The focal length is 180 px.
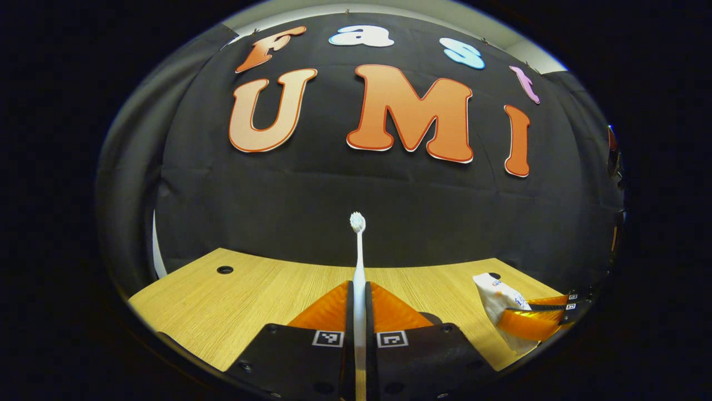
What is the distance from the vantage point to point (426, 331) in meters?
0.06

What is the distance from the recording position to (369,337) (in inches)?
2.41

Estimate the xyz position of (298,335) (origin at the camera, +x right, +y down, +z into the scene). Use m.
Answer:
(-0.025, 0.066, 0.056)

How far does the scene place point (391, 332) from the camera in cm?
5.9

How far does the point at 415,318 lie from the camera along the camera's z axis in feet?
0.25

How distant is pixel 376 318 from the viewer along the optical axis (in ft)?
0.26

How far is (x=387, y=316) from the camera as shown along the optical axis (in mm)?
81

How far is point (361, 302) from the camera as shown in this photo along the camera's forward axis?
0.344 ft

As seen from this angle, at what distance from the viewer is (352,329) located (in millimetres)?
67

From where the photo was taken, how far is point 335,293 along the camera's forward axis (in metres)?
0.11
